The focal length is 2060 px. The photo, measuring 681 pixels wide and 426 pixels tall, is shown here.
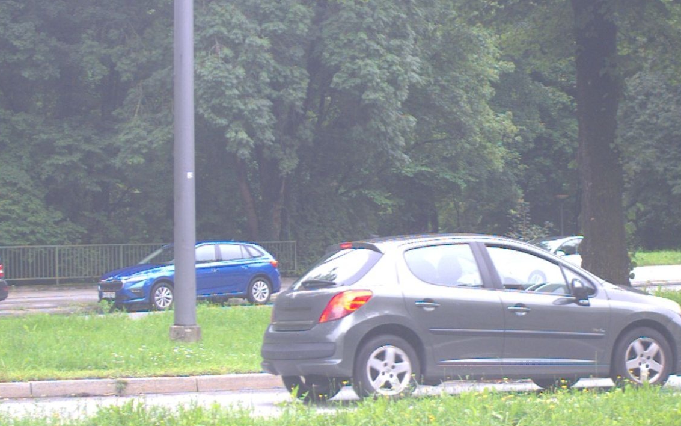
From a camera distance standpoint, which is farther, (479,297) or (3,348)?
(3,348)

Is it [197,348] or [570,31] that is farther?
[570,31]

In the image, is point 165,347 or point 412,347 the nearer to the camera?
point 412,347

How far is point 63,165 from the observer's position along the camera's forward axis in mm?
53186

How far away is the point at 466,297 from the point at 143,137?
112ft

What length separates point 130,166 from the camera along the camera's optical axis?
5691cm

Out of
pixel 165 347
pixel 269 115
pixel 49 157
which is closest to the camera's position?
pixel 165 347

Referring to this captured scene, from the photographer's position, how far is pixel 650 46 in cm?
3207

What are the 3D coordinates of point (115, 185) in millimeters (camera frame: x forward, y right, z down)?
(53052, -5819, -707)

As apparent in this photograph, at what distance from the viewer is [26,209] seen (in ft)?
171

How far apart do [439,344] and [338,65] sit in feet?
126

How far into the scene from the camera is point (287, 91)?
50.6 m

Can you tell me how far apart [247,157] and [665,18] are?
1104 inches

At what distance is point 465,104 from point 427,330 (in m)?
39.9

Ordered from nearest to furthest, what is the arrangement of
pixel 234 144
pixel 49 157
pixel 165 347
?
pixel 165 347, pixel 49 157, pixel 234 144

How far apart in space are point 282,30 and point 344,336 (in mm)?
33633

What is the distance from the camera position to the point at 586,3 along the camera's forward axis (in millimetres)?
30546

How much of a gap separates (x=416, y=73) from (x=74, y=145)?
9.21 m

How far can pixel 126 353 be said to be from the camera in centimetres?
2109

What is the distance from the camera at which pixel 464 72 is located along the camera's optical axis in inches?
2275

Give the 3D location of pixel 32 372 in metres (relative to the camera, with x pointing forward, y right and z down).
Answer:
(19.86, -2.99, 1.54)

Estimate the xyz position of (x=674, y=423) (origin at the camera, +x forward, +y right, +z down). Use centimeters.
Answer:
(1237, 200, 126)

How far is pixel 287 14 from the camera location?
50577 millimetres
